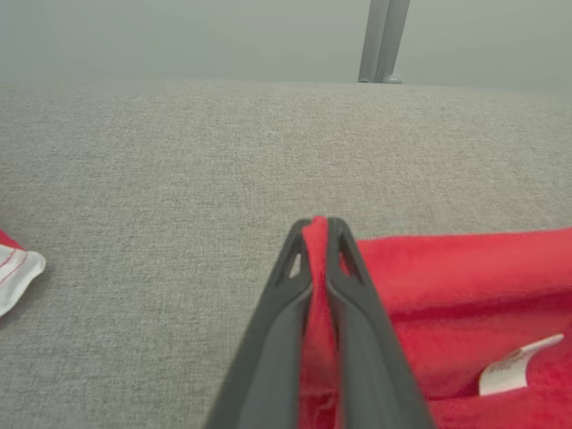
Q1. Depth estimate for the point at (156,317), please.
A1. 0.162 m

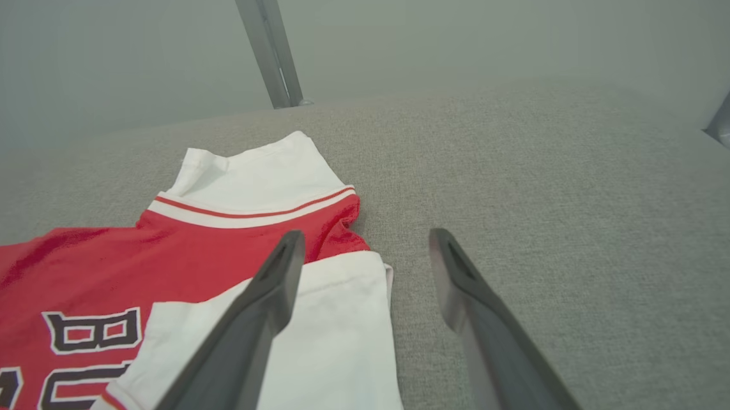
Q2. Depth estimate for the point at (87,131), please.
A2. 0.693 m

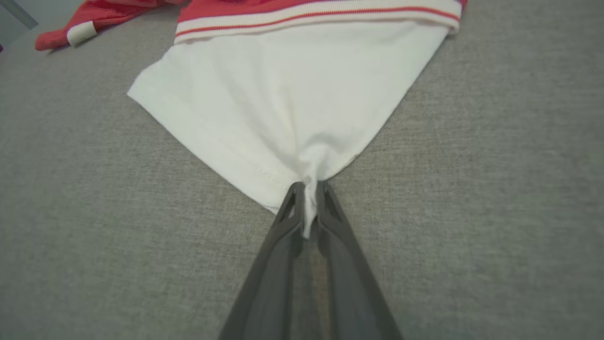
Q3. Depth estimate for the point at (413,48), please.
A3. 0.109 m

